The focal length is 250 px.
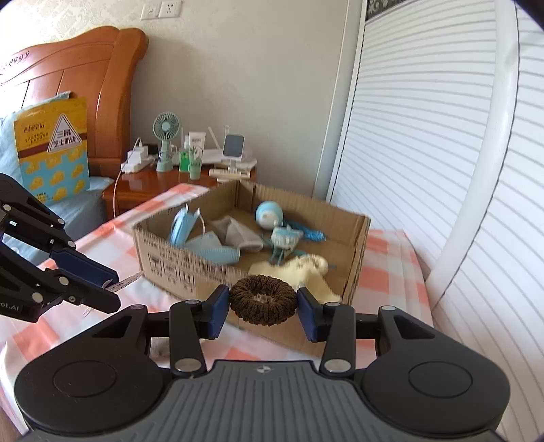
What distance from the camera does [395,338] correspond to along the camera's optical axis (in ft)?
0.220

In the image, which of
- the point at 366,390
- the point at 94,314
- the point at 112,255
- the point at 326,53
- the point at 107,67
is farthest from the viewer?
the point at 326,53

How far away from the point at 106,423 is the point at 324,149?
3.580 ft

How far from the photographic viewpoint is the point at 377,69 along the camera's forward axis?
636 millimetres

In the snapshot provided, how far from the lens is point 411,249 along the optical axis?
0.462 meters

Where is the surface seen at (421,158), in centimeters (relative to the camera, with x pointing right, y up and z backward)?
(35.0, 16.9, -46.8)

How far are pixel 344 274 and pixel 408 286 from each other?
0.392 ft

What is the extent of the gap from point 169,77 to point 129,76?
18.3 centimetres

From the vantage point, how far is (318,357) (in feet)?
0.772

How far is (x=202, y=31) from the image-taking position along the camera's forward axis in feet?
2.427

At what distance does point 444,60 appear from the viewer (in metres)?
0.334

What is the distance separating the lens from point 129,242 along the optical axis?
1.231 ft

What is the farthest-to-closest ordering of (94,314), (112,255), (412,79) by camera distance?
(412,79), (112,255), (94,314)

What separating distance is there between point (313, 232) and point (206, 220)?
0.611 ft

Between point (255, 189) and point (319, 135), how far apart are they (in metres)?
0.669

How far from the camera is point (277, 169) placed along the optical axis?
1.069m

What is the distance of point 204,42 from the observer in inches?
30.22

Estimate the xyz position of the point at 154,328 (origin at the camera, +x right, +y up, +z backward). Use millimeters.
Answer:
(-42, -36, -87)

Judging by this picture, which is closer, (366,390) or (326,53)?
(366,390)

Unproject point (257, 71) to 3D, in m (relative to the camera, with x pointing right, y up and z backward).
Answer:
(-0.025, 0.642, -0.847)

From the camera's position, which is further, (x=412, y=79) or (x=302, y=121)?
(x=302, y=121)

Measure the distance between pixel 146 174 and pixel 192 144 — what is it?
0.206 metres

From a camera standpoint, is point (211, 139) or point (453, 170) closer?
point (453, 170)
